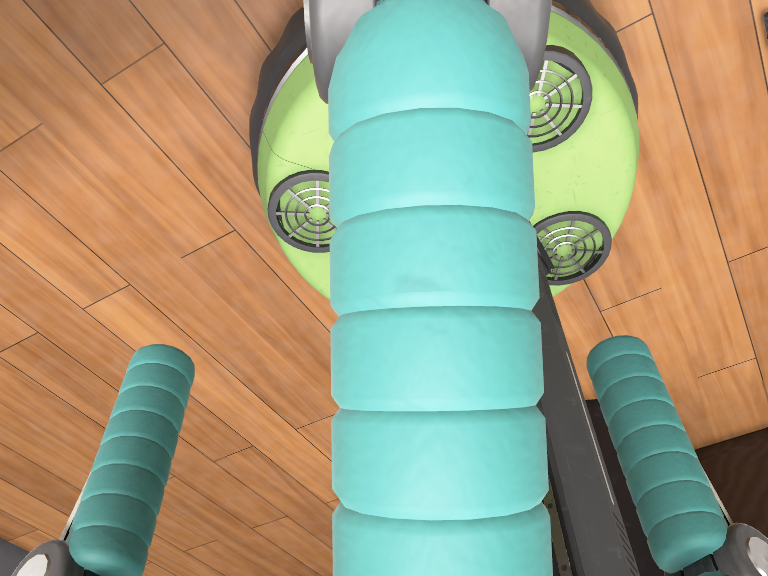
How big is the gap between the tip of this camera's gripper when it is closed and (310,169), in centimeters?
77.9

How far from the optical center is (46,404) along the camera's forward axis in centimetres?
157.5

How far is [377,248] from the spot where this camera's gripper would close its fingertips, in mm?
91

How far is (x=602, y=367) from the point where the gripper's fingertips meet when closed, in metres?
0.052

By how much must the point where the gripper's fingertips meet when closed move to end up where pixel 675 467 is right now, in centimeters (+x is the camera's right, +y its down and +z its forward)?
(5.1, 3.9, -0.9)

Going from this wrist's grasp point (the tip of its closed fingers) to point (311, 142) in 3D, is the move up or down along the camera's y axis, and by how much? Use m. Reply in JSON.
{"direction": "up", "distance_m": 0.180}

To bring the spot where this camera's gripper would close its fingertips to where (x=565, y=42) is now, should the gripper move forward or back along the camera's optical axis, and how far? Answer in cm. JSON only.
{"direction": "forward", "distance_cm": 67.2}

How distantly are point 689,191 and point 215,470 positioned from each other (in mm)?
1320

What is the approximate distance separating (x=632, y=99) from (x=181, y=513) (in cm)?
163.5

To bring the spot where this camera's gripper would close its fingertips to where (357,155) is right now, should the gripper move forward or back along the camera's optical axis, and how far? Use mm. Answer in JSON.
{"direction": "back", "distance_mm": 89}

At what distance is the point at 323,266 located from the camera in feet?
3.290

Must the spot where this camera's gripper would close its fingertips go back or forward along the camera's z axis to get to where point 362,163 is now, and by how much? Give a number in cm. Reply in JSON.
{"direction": "back", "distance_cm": 9.0}

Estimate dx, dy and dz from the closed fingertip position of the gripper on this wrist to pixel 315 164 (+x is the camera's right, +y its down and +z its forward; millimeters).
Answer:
(-92, -156, 753)

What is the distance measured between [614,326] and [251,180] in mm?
825

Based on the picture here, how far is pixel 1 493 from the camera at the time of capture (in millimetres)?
1824

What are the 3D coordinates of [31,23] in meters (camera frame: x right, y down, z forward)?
(-0.516, -0.387, 0.985)

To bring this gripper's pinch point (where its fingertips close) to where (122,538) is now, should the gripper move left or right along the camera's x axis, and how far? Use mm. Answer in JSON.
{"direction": "left", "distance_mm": 46}

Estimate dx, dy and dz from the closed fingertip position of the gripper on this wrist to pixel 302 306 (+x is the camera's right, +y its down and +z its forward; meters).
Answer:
(-0.169, 0.045, 1.254)

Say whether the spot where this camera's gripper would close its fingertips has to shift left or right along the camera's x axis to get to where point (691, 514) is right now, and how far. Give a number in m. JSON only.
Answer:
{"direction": "right", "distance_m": 0.051}

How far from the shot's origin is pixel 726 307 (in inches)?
55.98
